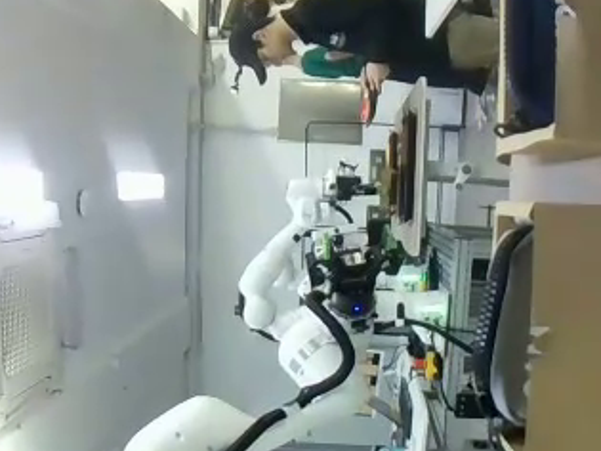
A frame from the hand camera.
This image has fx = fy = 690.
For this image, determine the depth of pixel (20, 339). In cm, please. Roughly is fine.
302

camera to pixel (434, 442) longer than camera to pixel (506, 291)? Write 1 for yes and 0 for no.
1

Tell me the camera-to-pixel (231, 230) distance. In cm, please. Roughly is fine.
613

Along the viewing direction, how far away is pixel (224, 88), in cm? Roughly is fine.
613

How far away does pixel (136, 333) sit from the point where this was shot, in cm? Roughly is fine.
455

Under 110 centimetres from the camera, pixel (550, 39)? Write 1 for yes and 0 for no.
1

